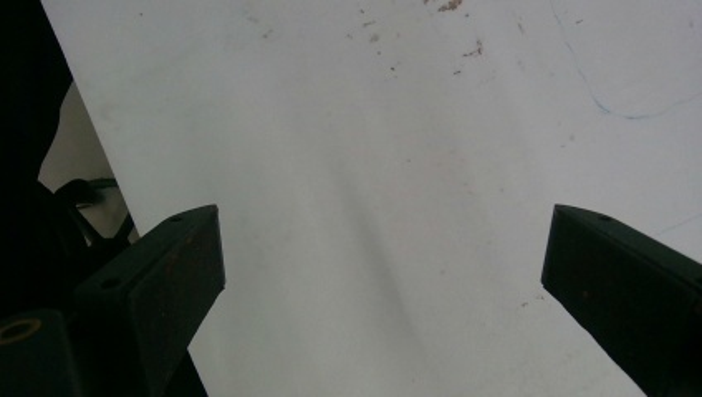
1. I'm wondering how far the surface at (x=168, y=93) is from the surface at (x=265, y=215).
3.9 inches
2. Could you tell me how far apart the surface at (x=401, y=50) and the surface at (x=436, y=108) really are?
1.7 inches
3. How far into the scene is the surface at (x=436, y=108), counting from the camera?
9.0 inches
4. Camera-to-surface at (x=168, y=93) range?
8.9 inches
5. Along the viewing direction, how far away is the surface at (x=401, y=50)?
9.0 inches
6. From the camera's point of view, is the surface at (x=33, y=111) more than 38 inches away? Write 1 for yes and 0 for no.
0
